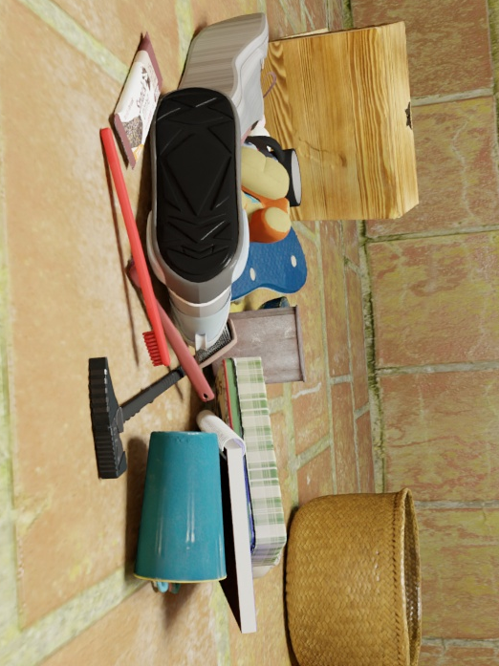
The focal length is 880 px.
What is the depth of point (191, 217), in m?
0.842
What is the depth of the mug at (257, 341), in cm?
103.0
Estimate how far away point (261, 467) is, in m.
0.900
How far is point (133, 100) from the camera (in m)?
0.825
